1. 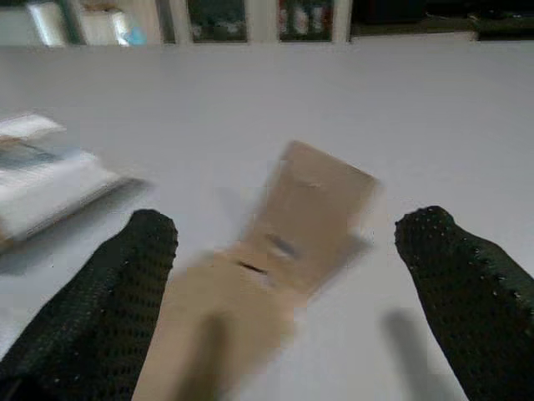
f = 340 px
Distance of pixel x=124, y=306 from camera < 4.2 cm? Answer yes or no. No.
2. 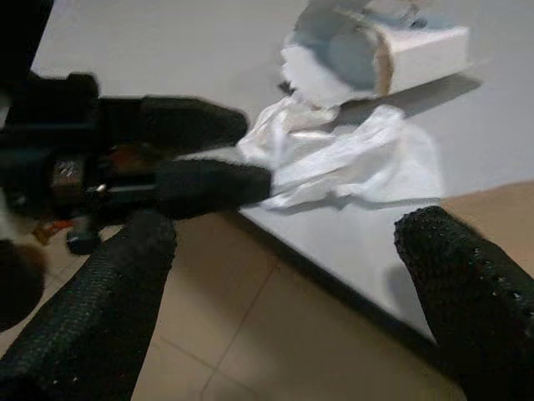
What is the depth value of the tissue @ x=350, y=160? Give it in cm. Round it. It's roughly 14 cm from the lens.
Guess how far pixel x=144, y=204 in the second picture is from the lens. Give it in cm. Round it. About 14 cm from the camera.
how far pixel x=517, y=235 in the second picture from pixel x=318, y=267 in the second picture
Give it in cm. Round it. approx 7 cm
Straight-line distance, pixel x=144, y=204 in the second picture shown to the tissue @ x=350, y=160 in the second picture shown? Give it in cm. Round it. Around 9 cm.
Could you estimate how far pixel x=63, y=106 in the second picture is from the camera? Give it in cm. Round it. Maybe 14 cm.
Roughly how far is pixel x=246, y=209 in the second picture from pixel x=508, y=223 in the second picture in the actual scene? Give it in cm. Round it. Somewhere around 10 cm.
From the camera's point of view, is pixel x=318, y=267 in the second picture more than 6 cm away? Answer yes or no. Yes.
